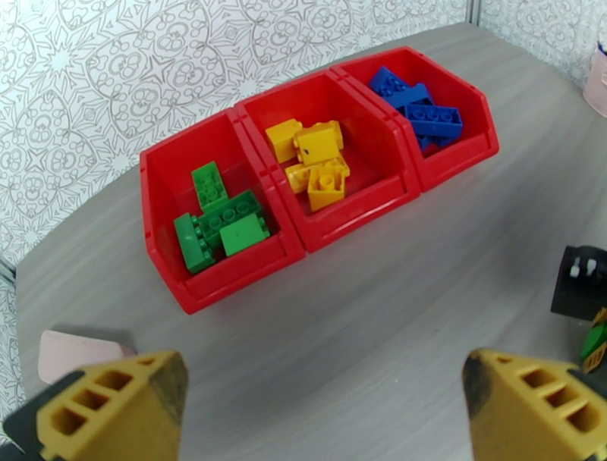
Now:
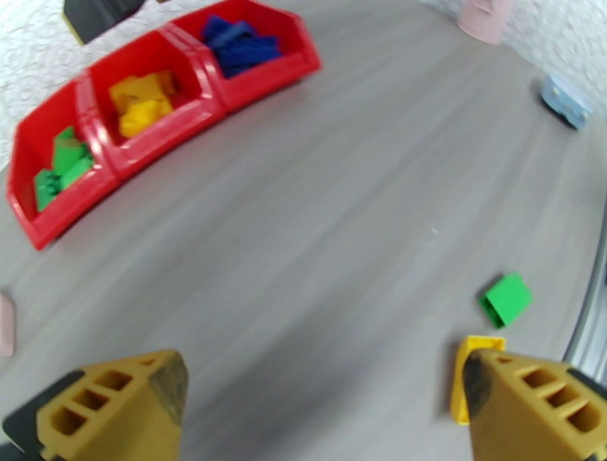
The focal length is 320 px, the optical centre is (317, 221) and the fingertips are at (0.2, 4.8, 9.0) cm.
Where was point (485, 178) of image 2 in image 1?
out of view
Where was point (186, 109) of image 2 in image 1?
[384, 184]
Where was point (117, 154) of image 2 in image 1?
[307, 225]
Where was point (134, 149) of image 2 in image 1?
[327, 223]
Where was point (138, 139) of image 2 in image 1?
[331, 211]
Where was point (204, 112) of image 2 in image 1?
[403, 191]
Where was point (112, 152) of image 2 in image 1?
[301, 222]
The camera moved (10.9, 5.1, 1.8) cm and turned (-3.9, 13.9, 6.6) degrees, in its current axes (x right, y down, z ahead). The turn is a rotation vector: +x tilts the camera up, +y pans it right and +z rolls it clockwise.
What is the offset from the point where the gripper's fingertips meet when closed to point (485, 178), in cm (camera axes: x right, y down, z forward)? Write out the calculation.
Match in image 1: out of view, so can't triangulate
Estimated depth ≈ 28.1 cm
Right of the camera ≈ 16.8 cm
Down from the camera ≈ -4.3 cm
Offset = (right, down, depth) − fingertips = (16.8, -4.3, 28.1) − (0.2, 4.8, 9.0) = (16.6, -9.1, 19.1) cm
If I closed now, would that point be between the fingertips? no
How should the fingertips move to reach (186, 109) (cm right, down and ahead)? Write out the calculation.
Match in image 1: (384, 184)
Lens distortion: too large to triangulate
Estimated depth ≈ 26.4 cm
Right of the camera ≈ -12.2 cm
Down from the camera ≈ -10.5 cm
Offset = (right, down, depth) − fingertips = (-12.2, -10.5, 26.4) − (0.2, 4.8, 9.0) = (-12.4, -15.3, 17.4) cm
If I closed now, would that point be between the fingertips? no
